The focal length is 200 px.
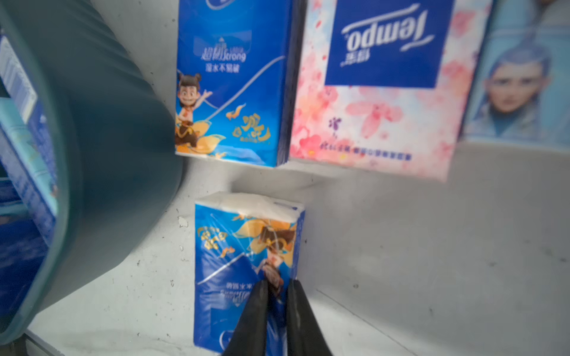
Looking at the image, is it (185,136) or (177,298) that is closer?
(185,136)

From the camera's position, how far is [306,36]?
0.07 m

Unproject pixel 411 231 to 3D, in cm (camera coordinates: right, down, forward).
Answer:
(6.1, 2.3, 9.0)

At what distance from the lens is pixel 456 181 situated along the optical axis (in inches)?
3.23

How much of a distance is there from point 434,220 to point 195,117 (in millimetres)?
113

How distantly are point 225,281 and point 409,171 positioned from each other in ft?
0.28

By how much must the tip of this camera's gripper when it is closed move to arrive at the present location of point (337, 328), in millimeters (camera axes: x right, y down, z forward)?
(33, 25, 12)

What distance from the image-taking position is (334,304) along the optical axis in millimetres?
107

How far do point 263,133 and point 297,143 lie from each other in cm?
1.4

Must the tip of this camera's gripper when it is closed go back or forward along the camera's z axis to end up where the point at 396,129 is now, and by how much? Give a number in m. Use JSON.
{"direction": "back", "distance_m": 0.032}

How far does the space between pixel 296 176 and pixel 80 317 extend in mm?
264

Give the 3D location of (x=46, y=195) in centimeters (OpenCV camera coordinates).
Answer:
(-10.6, 0.7, 9.2)

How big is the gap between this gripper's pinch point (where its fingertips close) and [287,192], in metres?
0.04

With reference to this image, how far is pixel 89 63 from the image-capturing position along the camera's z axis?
0.09 metres

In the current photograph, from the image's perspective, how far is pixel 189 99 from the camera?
88 mm

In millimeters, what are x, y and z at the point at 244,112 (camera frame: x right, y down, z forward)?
(-13, -25, 80)

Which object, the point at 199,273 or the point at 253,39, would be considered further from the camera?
the point at 199,273

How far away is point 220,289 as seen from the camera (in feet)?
0.31

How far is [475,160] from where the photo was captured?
79 mm

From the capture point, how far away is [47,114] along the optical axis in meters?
0.06

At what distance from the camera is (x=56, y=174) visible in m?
0.07

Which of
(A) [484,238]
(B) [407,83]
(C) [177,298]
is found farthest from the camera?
(C) [177,298]

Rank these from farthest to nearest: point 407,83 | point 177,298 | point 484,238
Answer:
point 177,298
point 484,238
point 407,83

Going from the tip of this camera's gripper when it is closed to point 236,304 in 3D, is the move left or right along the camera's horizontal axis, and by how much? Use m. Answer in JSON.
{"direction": "left", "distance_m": 0.019}

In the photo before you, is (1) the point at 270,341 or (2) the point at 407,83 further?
(1) the point at 270,341

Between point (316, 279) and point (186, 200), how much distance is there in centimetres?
9.3
